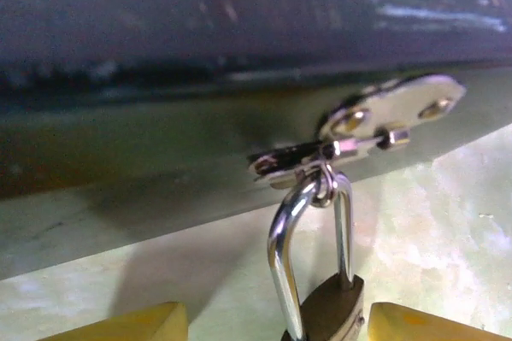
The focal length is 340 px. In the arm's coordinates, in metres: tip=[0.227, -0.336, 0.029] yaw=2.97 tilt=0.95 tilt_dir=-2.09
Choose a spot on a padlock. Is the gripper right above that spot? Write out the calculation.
Padlock: at (323, 326)
Going straight down, the gripper lands at: (256, 300)
Offset right in the picture ~ 0.009 m
Offset up in the picture ~ -0.008 m
Picture right, in the arm's axes = (cos(yaw), sin(yaw)) = (cos(2.97), sin(2.97)) = (-0.985, 0.171)
Picture up, in the arm's axes = (-sin(yaw), cos(yaw)) = (-0.171, -0.985)
Move = offset right * picture right + offset up * picture up = 0.009 * (-0.985, 0.171) + (-0.008) * (-0.171, -0.985) = (-0.007, 0.009) m
New position = tip + move = (0.227, -0.336) + (-0.007, 0.009) = (0.220, -0.327) m
Distance to move = sqrt((-0.007)**2 + 0.009**2) = 0.011 m
Lined up (within 0.02 m)? 0.011 < 0.02, so yes
